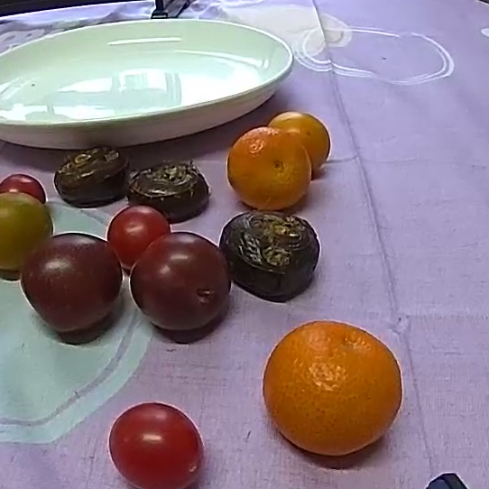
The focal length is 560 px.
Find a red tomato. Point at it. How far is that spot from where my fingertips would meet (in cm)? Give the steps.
Where the fingertips would meet: pixel (205, 478), depth: about 12.9 cm
Red tomato: pixel (154, 447), depth: about 16.5 cm
Forward = object depth - fingertip depth = 16.5 - 12.9 = 3.6 cm
Right of the fingertips: about -1.5 cm
Down from the fingertips: about 0.0 cm
Distance = sqrt(forward^2 + right^2 + down^2) = sqrt(3.6^2 + (-1.5)^2 + 0.0^2) = 3.9 cm
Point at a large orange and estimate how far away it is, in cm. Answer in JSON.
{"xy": [332, 388], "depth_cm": 16.6}
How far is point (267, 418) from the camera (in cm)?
19.5
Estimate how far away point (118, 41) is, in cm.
47.3
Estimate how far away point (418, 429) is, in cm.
18.6
